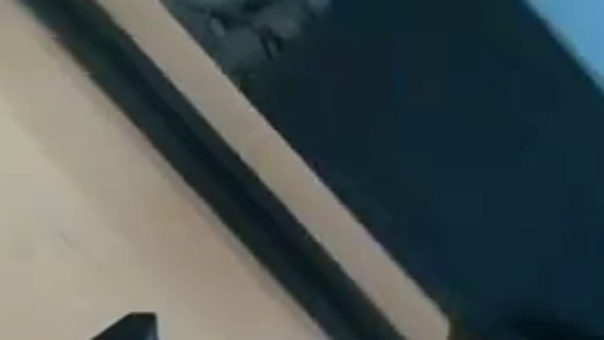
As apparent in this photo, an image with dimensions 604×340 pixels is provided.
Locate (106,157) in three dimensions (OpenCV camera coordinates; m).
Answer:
(-0.075, -0.005, 0.279)

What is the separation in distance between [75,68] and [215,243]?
85 millimetres

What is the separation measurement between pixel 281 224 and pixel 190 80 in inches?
2.48

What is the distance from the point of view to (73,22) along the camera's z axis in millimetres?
272

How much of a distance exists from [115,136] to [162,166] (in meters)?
0.02

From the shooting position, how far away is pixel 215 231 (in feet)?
0.93

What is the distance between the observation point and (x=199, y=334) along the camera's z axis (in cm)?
28.0

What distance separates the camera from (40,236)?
0.27 m

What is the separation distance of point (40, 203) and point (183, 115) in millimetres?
63

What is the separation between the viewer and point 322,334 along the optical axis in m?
0.29

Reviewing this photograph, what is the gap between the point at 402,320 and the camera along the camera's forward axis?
0.28 m

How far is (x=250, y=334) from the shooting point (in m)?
0.28

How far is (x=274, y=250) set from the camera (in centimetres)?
27.8

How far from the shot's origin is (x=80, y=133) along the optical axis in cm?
27.8

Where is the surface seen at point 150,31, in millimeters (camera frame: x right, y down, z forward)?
(-57, -51, 279)

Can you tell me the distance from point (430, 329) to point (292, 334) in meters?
0.05

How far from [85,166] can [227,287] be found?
71 millimetres

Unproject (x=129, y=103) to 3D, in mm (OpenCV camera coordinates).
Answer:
(-64, -24, 275)
